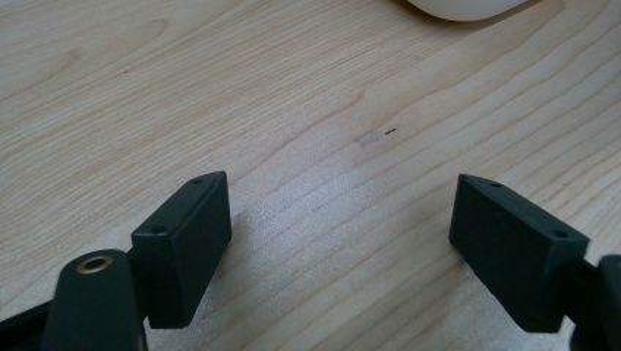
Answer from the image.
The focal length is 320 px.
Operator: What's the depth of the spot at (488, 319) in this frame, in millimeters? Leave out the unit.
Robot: 92
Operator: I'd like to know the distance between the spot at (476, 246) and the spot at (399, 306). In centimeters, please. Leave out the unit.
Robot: 3.0
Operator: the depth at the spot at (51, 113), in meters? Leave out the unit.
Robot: 0.127
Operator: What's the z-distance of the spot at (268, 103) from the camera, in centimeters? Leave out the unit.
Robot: 13.1
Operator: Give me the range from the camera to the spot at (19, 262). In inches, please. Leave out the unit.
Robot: 3.9
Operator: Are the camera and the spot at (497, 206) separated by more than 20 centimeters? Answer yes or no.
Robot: No
